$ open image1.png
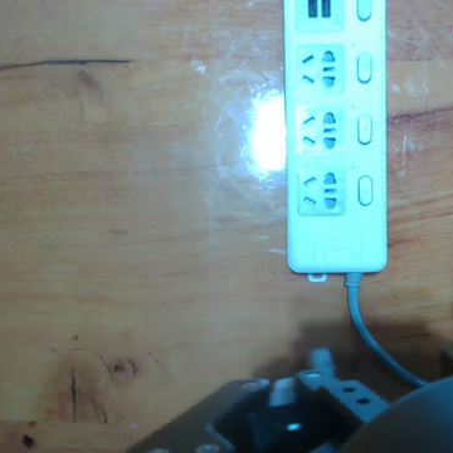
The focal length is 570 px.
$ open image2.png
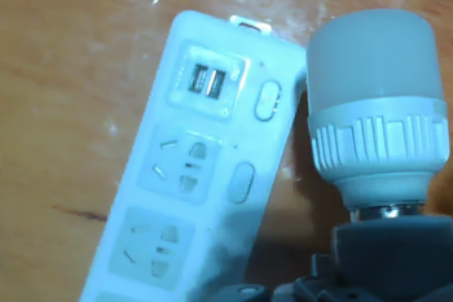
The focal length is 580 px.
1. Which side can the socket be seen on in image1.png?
Right.
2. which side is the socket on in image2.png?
Left.
